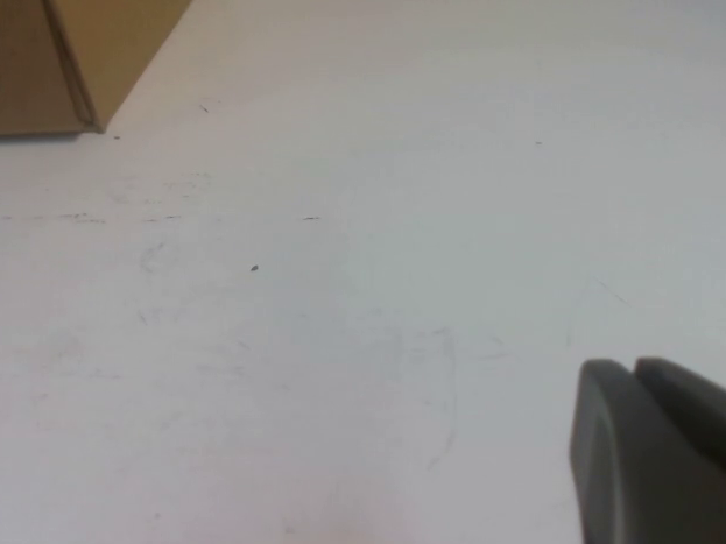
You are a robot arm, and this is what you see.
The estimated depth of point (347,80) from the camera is 511 mm.
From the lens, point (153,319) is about 330 mm away.
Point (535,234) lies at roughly 358 mm from the camera.
